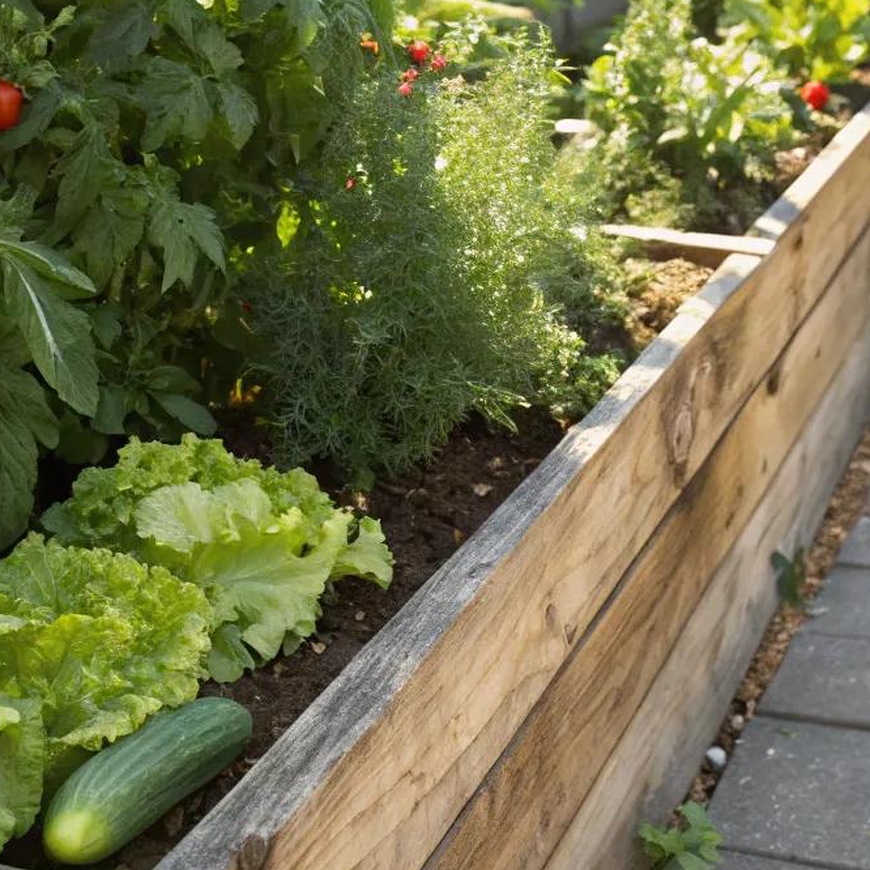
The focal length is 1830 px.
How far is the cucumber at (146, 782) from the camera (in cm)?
171.3
